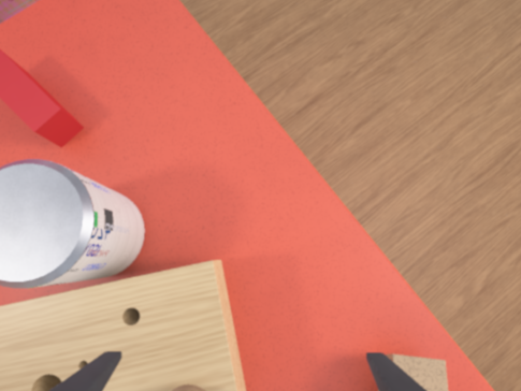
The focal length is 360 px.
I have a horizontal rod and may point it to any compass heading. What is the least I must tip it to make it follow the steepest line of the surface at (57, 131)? about 90 degrees
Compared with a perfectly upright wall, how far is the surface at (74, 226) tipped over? about 90 degrees
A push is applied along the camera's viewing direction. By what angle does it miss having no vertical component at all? about 80 degrees
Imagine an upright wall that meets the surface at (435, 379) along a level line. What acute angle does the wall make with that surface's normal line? about 15 degrees
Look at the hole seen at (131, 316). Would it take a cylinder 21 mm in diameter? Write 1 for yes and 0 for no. 0
